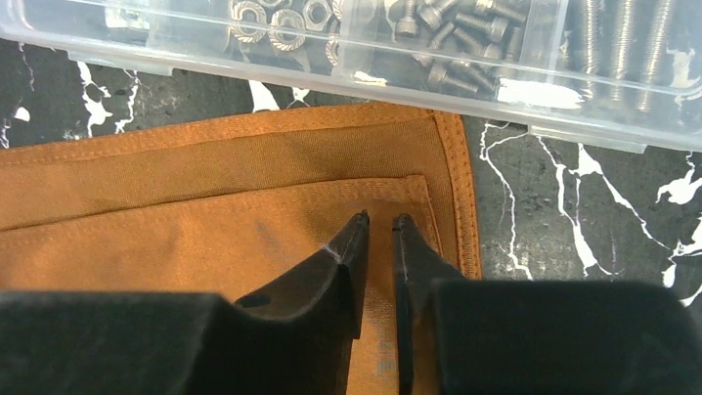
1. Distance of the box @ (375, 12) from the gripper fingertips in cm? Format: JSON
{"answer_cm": 7.1}
